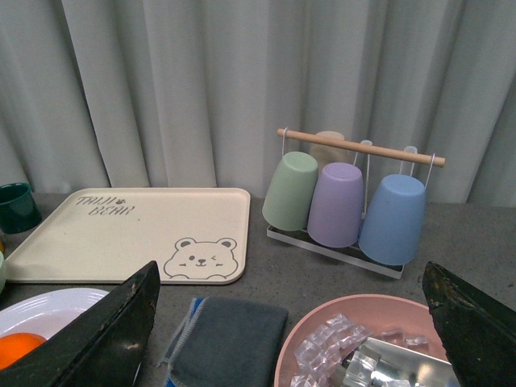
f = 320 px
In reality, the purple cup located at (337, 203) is 7.0 centimeters wide.
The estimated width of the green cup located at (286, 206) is 6.7 centimeters.
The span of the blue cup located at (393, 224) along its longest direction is 12.3 centimeters.
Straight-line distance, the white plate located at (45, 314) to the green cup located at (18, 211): 26.4 centimeters.
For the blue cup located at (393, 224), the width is 7.1 centimeters.
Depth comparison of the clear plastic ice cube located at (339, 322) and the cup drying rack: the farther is the cup drying rack.
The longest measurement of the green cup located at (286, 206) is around 12.3 centimeters.
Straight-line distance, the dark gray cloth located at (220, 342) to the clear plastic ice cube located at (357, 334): 15.6 centimeters.
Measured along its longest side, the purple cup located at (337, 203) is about 12.4 centimeters.
